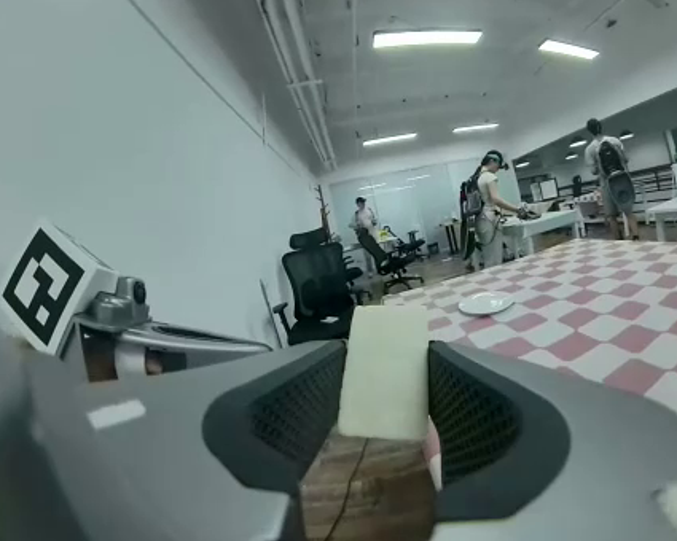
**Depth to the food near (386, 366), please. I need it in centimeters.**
10.3

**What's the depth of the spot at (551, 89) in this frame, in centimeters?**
273.9

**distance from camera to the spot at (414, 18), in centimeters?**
189.5

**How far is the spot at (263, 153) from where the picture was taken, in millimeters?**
2307

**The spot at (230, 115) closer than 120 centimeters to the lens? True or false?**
False

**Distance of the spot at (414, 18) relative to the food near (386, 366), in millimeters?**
3697

